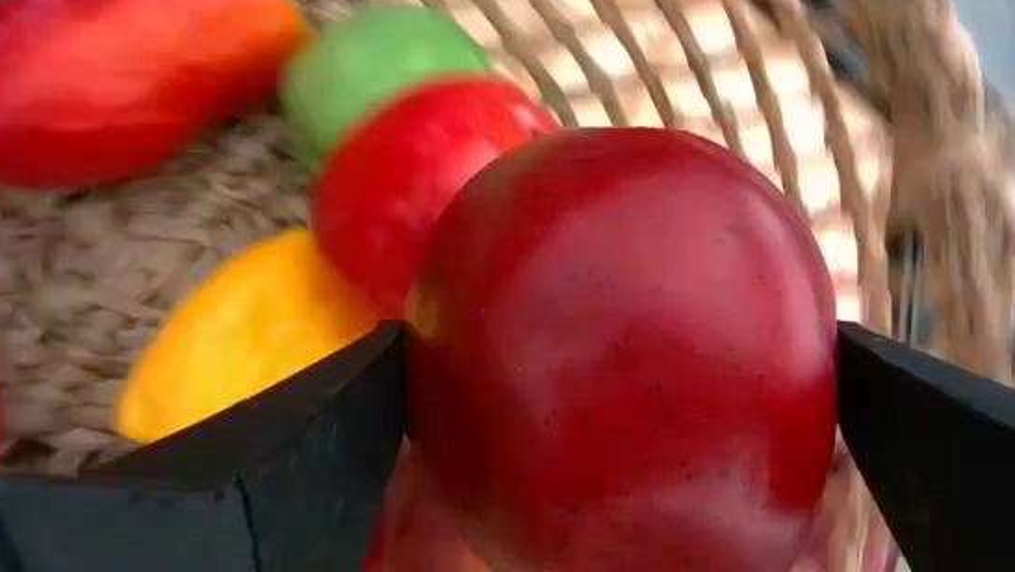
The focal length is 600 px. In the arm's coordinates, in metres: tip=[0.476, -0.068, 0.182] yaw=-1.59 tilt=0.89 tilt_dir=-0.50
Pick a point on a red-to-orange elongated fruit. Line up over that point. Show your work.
Red-to-orange elongated fruit: pixel (117, 62)
Spot straight below the gripper: (626, 343)
Offset right in the picture ≈ -0.109 m
Offset up in the picture ≈ 0.095 m
Picture right, in the arm's axes = (cos(yaw), sin(yaw)) = (cos(-1.59), sin(-1.59)) = (-0.019, -1.000)
Picture up, in the arm's axes = (-sin(yaw), cos(yaw)) = (1.000, -0.019)
Move = offset right · picture right + offset up · picture up = -0.109 · (-0.019, -1.000) + 0.095 · (1.000, -0.019) = (0.097, 0.107) m
Target = tip + move = (0.476, -0.068) + (0.097, 0.107) = (0.573, 0.039) m
Distance to move = √(0.097² + 0.107²) = 0.144 m
Lined up before moving (within 0.02 m)? 0.144 ≥ 0.02, so no
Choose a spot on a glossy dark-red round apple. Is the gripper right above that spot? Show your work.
Glossy dark-red round apple: pixel (622, 350)
Spot straight below the gripper: (626, 343)
Offset right in the picture ≈ -0.016 m
Offset up in the picture ≈ -0.007 m
Picture right, in the arm's axes = (cos(yaw), sin(yaw)) = (cos(-1.59), sin(-1.59)) = (-0.019, -1.000)
Picture up, in the arm's axes = (-sin(yaw), cos(yaw)) = (1.000, -0.019)
Move = offset right · picture right + offset up · picture up = -0.016 · (-0.019, -1.000) + (-0.007) · (1.000, -0.019) = (-0.007, 0.016) m
Target = tip + move = (0.476, -0.068) + (-0.007, 0.016) = (0.469, -0.052) m
Distance to move = √((-0.007)² + 0.016²) = 0.017 m
Lined up (within 0.02 m)? 0.017 < 0.02, so yes
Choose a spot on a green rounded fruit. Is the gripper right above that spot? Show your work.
Green rounded fruit: pixel (373, 62)
Spot straight below the gripper: (626, 343)
Offset right in the picture ≈ -0.039 m
Offset up in the picture ≈ 0.110 m
Picture right, in the arm's axes = (cos(yaw), sin(yaw)) = (cos(-1.59), sin(-1.59)) = (-0.019, -1.000)
Picture up, in the arm's axes = (-sin(yaw), cos(yaw)) = (1.000, -0.019)
Move = offset right · picture right + offset up · picture up = -0.039 · (-0.019, -1.000) + 0.110 · (1.000, -0.019) = (0.111, 0.037) m
Target = tip + move = (0.476, -0.068) + (0.111, 0.037) = (0.587, -0.031) m
Distance to move = √(0.111² + 0.037²) = 0.117 m
Lined up (within 0.02 m)? 0.117 ≥ 0.02, so no
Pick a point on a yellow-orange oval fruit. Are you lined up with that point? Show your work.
Yellow-orange oval fruit: pixel (240, 335)
Spot straight below the gripper: (626, 343)
Offset right in the picture ≈ -0.060 m
Offset up in the picture ≈ 0.017 m
Picture right, in the arm's axes = (cos(yaw), sin(yaw)) = (cos(-1.59), sin(-1.59)) = (-0.019, -1.000)
Picture up, in the arm's axes = (-sin(yaw), cos(yaw)) = (1.000, -0.019)
Move = offset right · picture right + offset up · picture up = -0.060 · (-0.019, -1.000) + 0.017 · (1.000, -0.019) = (0.018, 0.060) m
Target = tip + move = (0.476, -0.068) + (0.018, 0.060) = (0.494, -0.008) m
Distance to move = √(0.018² + 0.060²) = 0.063 m
Lined up (within 0.02 m)? 0.063 ≥ 0.02, so no
